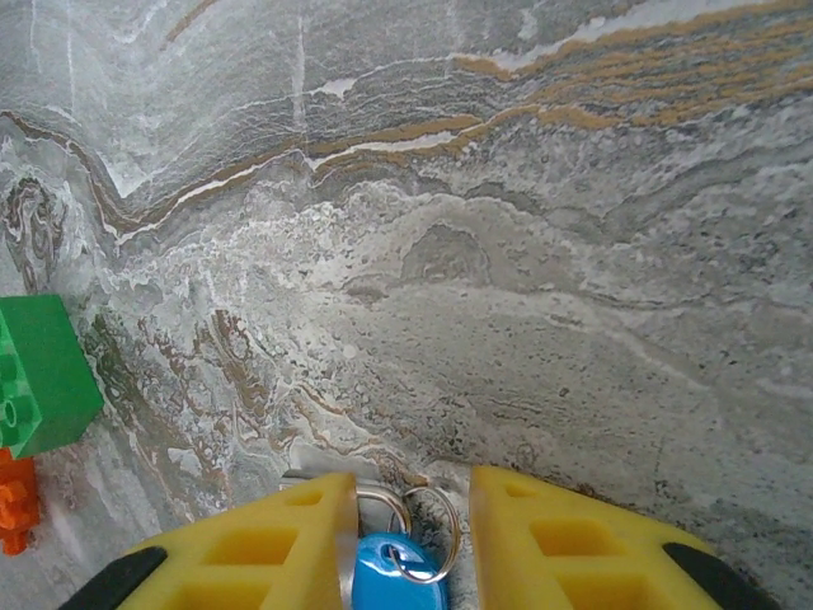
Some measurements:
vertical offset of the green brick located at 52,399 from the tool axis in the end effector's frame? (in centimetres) down by 2.5
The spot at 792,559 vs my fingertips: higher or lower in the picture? lower
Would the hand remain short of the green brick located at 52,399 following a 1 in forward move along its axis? yes
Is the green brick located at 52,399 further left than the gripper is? yes
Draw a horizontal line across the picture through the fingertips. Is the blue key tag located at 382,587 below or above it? below
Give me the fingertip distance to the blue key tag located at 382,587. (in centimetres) 2.5
